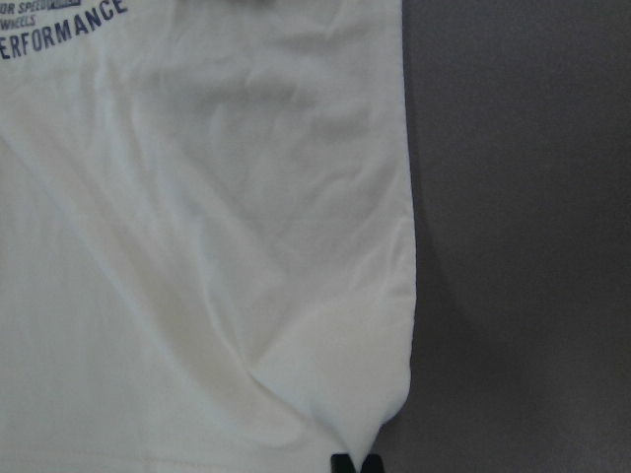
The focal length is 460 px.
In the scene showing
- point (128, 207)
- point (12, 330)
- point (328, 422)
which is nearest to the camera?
point (328, 422)

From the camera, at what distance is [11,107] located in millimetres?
228

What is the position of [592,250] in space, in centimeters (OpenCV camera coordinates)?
(10.7, 0.6, 17.7)

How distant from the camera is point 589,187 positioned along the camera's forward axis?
176 mm

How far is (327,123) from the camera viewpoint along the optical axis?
19.5 centimetres

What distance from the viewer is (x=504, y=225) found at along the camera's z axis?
18.4cm

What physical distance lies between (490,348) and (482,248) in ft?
0.137

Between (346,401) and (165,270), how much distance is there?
107 millimetres

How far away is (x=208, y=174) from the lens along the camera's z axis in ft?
0.691

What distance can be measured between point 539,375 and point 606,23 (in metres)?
0.139

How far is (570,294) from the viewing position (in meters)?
0.180

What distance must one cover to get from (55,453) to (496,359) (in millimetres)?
230

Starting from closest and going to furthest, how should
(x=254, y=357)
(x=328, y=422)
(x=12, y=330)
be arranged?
(x=328, y=422) → (x=254, y=357) → (x=12, y=330)

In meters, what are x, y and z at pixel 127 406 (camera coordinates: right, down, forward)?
(-0.095, 0.087, 0.230)

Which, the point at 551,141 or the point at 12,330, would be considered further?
the point at 12,330

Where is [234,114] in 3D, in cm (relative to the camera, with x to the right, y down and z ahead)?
(-3.7, -5.4, 20.4)

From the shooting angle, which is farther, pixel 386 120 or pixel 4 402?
pixel 4 402

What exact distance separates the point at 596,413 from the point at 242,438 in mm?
149

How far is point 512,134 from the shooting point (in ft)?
0.592

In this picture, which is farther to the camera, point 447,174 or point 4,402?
point 4,402

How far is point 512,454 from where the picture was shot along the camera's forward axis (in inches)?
7.50

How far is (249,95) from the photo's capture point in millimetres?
202

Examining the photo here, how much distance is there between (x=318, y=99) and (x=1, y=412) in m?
0.240
